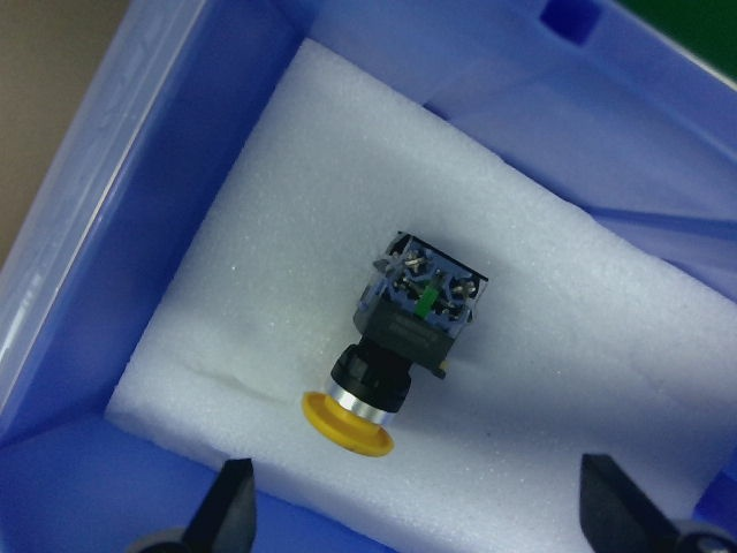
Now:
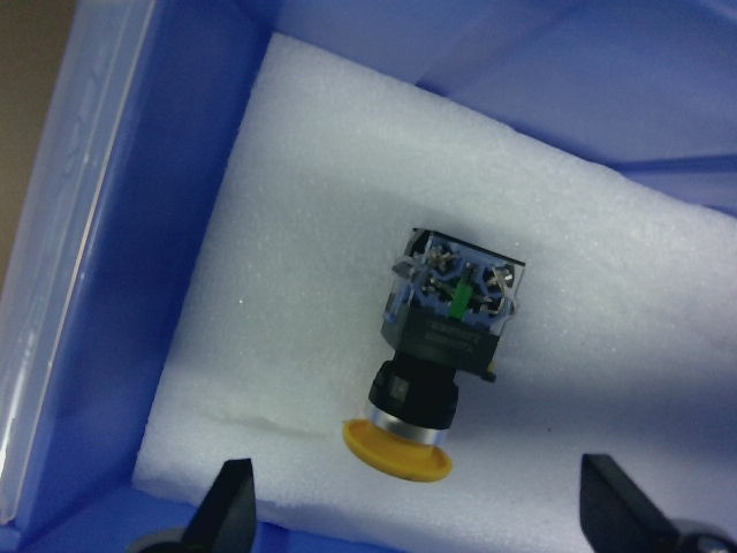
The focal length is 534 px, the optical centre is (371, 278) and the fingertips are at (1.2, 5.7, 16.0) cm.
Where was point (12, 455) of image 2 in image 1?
[5, 369]
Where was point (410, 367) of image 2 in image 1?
[371, 352]
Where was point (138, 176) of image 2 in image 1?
[166, 140]
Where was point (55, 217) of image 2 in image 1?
[83, 166]
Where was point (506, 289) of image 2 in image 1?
[468, 299]
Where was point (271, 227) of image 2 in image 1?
[272, 207]
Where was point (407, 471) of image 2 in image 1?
[353, 444]
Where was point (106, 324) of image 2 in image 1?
[111, 266]
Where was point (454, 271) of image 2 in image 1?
[425, 274]
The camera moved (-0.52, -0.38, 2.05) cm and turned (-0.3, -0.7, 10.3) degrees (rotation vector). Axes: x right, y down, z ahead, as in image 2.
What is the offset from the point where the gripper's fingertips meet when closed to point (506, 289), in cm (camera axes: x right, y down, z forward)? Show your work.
Same point in image 1: (468, 299)
Lens distortion: small
Corrected for the turn = (468, 299) rotated by (0.3, 0.7, -10.3) degrees = (477, 278)
Disparity in x = 477 − 506 = -29 px
Pixels from centre = 477 − 371 = 106 px
Depth = (focal length × move right − pixels from centre × move ahead) ÷ disparity = (534 × (-0.52) − 106 × 2.05) ÷ (-29) = (-277.68 − 217.3) ÷ (-29) = -494.98 ÷ (-29) = 17.1 cm
Right of the camera = (x − centre x) × depth ÷ focal length = (506 − 371) × 17.1 ÷ 534 = 4.3 cm
Down from the camera = (y − centre y) × depth ÷ focal length = (289 − 278) × 17.1 ÷ 534 = 0.4 cm
Offset = (right, down, depth) − fingertips = (4.3, 0.4, 17.1) − (1.2, 5.7, 16.0) = (3.1, -5.3, 1.1) cm
Between the fingers? no
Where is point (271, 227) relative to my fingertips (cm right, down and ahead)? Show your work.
Same point in image 1: (272, 207)
Lens distortion: small
Corrected for the turn = (272, 207) rotated by (0.3, 0.7, -10.3) degrees = (267, 223)
Disparity in x = 267 − 271 = -4 px, too small to triangulate
Depth ≈ 18.6 cm
Right of the camera = (x − centre x) × depth ÷ focal length = (271 − 371) × 18.6 ÷ 534 = -3.5 cm
Down from the camera = (y − centre y) × depth ÷ focal length = (227 − 278) × 18.6 ÷ 534 = -1.8 cm
Offset = (right, down, depth) − fingertips = (-3.5, -1.8, 18.6) − (1.2, 5.7, 16.0) = (-4.7, -7.5, 2.6) cm
Between the fingers? no
